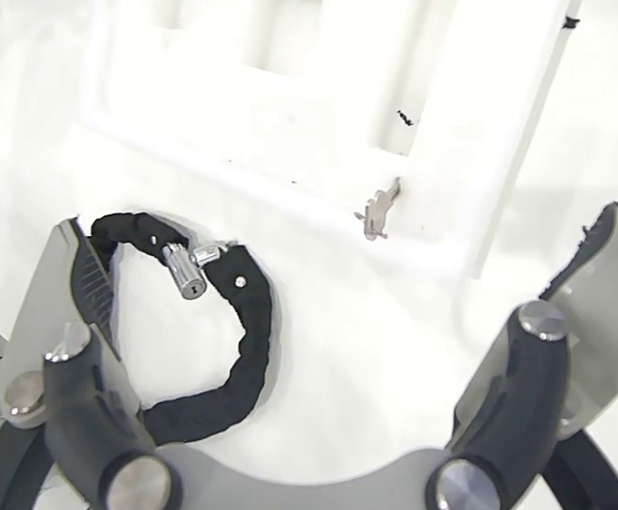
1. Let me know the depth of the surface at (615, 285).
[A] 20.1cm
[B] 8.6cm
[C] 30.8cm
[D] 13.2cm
B
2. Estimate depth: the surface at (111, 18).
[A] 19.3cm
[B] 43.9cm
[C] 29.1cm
C
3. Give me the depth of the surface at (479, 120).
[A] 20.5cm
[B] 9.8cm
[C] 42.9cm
A
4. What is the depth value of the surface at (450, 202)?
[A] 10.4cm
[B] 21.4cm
B
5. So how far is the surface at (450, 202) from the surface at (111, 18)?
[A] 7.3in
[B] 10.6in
B
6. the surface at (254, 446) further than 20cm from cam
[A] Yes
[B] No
A
